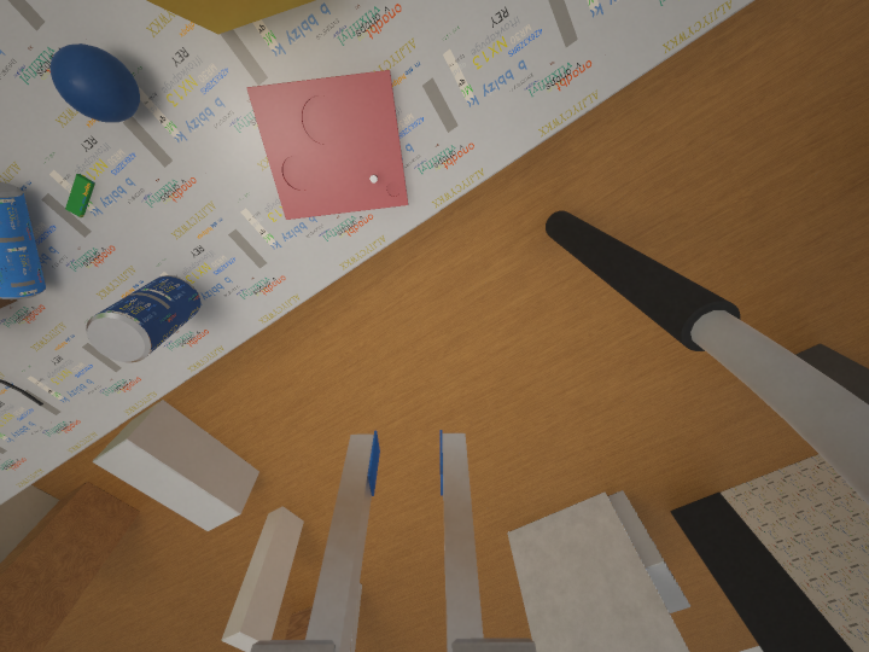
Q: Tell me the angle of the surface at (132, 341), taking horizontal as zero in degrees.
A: 0 deg
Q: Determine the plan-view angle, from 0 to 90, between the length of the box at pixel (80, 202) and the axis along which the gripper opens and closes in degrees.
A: 51 deg
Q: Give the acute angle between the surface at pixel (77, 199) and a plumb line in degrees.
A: 89 deg
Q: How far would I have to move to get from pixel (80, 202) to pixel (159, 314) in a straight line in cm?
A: 17 centimetres
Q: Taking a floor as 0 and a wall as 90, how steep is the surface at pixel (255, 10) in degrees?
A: 90 deg
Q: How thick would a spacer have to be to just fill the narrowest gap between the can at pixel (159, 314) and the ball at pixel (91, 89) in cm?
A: 18 centimetres
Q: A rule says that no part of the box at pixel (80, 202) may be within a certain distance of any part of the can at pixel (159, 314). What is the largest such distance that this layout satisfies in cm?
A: 10 centimetres
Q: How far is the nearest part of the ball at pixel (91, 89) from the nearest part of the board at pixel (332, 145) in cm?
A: 11 centimetres
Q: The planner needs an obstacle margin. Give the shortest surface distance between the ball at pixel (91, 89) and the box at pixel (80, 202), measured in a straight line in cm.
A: 9 centimetres
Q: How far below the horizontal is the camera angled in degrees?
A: 61 deg
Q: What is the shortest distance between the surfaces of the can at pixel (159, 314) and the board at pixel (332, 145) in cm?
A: 17 centimetres
